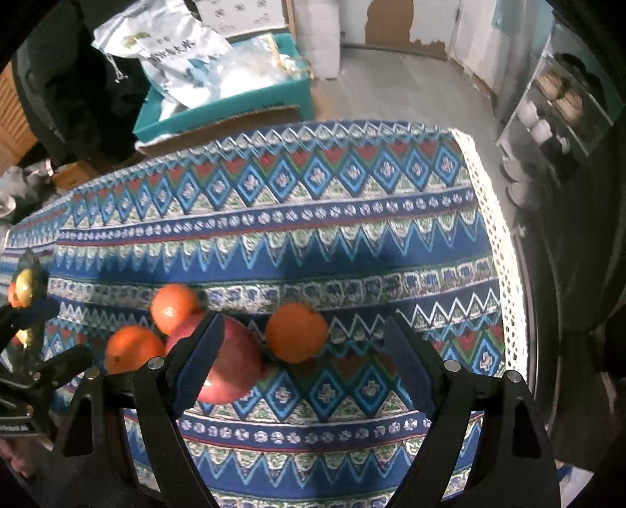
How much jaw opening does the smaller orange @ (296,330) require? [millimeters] Approximately 44 millimeters.
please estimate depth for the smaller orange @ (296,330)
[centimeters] Approximately 16.1 centimeters.
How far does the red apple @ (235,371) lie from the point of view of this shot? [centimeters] Approximately 14.1 centimeters.
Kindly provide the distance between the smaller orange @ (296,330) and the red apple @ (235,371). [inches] Approximately 2.0 inches.
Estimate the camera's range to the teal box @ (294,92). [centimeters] Approximately 35.2 centimeters.
